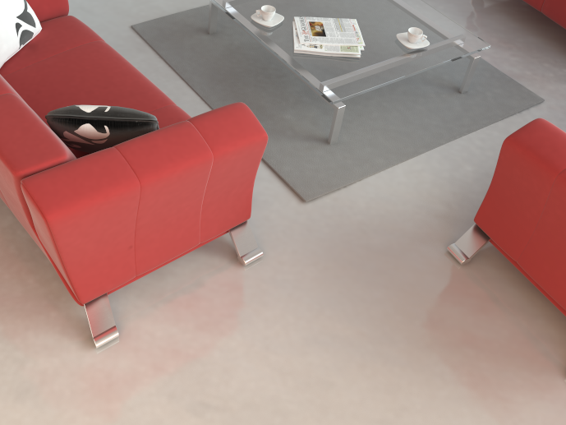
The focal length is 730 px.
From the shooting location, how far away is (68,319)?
2.74 m

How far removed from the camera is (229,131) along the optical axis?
2614mm

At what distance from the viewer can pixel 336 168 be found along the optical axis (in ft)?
11.7

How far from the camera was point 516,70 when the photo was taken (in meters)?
4.41

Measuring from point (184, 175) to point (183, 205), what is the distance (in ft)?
0.65

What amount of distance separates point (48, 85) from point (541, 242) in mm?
2160

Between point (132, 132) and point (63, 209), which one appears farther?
point (132, 132)

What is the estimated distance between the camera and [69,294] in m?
2.82

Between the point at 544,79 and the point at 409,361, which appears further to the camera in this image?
the point at 544,79

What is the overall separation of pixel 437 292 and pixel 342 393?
0.68 metres

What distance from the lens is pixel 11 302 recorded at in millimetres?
2759

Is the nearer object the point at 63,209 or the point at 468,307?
the point at 63,209

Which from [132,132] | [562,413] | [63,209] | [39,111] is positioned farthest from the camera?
[39,111]

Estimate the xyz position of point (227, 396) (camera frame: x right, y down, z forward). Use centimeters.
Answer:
(-20, 66, 260)

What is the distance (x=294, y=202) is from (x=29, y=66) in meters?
1.35

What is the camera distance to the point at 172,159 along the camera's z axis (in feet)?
8.05

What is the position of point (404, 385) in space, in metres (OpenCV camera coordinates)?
(0.45, 0.64, 2.74)

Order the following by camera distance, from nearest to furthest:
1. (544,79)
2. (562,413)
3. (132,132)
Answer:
(132,132), (562,413), (544,79)

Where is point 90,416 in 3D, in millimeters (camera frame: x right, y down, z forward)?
(-664, 705, 2471)

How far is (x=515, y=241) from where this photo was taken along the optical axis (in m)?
3.05

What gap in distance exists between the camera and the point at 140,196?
2.42 metres

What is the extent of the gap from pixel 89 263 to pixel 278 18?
1958mm

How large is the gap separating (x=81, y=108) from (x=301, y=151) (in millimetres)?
1348
